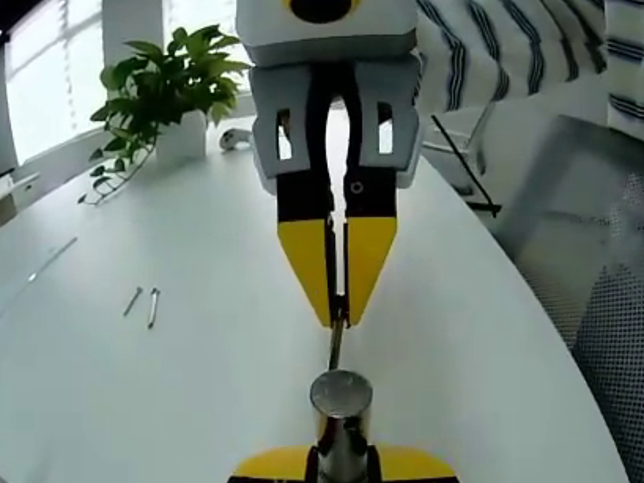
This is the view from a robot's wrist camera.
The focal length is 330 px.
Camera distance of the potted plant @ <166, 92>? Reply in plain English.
The distance from the camera to the potted plant @ <166, 92> is 65.3 centimeters.
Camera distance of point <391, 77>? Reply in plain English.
The distance from the camera to point <391, 77> is 14.1 centimeters.
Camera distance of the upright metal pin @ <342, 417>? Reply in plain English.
The distance from the camera to the upright metal pin @ <342, 417> is 9.0 centimeters.
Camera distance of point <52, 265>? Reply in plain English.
The distance from the camera to point <52, 265> is 34.7 centimeters.
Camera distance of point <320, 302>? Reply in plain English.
The distance from the camera to point <320, 302> is 13.7 centimeters.
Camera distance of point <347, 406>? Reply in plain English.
The distance from the camera to point <347, 406> is 9.3 centimeters.
